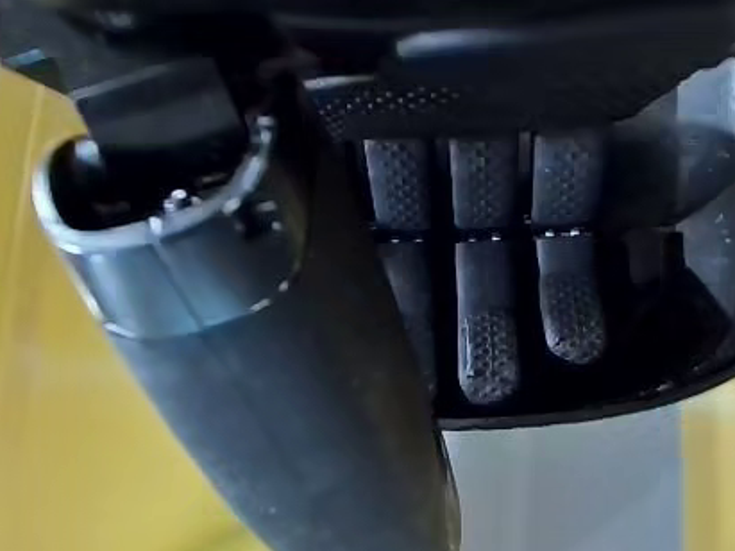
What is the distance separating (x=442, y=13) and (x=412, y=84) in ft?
0.044

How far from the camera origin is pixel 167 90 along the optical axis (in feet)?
0.175

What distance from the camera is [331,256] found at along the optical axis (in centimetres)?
6.0

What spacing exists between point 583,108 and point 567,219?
50 mm

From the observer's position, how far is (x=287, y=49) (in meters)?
0.056

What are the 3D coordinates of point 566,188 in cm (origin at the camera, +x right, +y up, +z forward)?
(4.2, 1.8, 11.3)

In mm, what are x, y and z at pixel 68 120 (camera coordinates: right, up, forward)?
(-84, 43, 170)

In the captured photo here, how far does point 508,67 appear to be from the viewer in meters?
0.059

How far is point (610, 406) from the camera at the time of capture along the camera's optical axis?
0.346ft

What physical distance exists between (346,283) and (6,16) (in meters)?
0.039

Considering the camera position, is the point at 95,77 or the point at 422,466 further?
the point at 422,466

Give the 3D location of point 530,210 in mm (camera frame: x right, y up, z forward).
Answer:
(36, 14, 117)

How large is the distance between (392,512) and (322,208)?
0.149 feet

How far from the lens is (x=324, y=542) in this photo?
7.7 centimetres

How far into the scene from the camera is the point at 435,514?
0.264 feet

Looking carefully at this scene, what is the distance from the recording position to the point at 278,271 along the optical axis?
0.183 feet

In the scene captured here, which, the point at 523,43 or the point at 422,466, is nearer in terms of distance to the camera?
the point at 523,43

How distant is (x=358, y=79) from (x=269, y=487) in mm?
51

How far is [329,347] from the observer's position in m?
0.061

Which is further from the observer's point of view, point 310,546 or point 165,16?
point 310,546
